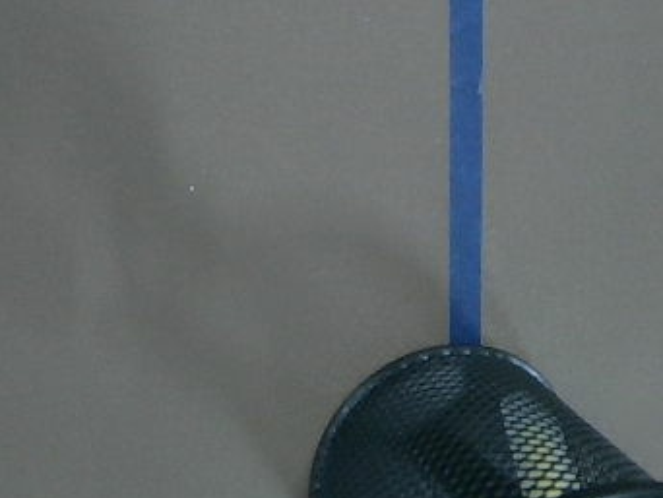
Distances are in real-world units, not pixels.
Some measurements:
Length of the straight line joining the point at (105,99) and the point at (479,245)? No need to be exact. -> 111 millimeters
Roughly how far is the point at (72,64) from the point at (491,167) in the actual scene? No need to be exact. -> 117 millimeters
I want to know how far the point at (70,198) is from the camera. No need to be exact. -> 233 millimeters
